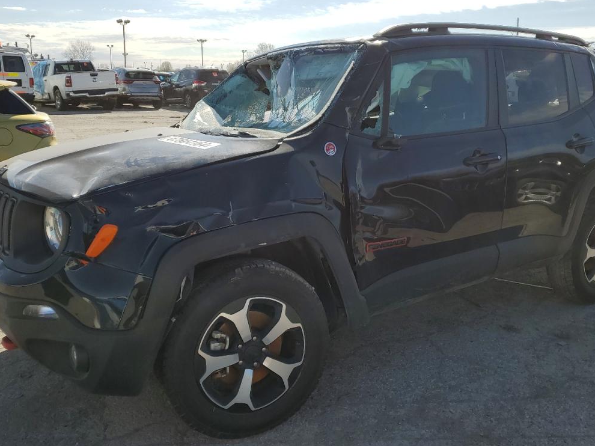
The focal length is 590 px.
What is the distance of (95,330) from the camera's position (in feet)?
7.73

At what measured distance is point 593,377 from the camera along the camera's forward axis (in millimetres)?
3262

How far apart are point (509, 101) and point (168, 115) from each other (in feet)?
66.9

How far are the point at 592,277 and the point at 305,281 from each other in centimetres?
253

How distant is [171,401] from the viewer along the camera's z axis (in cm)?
254

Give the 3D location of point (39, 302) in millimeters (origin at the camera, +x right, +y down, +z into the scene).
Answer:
(-1042, 321, 2428)

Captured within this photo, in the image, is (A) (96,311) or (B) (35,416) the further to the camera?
(B) (35,416)

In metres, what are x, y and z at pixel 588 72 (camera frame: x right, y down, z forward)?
(2.04, -1.05, 4.04)

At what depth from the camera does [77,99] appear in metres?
23.7

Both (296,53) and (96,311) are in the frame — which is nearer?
(96,311)

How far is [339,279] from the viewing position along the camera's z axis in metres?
2.81

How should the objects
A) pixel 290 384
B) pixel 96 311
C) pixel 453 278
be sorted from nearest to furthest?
pixel 96 311, pixel 290 384, pixel 453 278

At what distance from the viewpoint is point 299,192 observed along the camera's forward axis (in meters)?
2.68

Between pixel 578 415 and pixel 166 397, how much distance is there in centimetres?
198

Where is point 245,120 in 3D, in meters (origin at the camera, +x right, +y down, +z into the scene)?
(-0.31, -0.61, 3.48)

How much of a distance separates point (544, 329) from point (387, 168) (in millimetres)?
1811

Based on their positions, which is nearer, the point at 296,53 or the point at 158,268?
the point at 158,268

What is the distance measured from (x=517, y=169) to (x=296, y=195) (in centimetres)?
155

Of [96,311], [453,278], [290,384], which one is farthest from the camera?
[453,278]

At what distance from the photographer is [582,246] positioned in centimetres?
401

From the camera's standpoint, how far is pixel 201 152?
269 cm

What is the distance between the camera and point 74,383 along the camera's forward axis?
2.50 meters

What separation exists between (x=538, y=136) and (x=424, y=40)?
99 cm
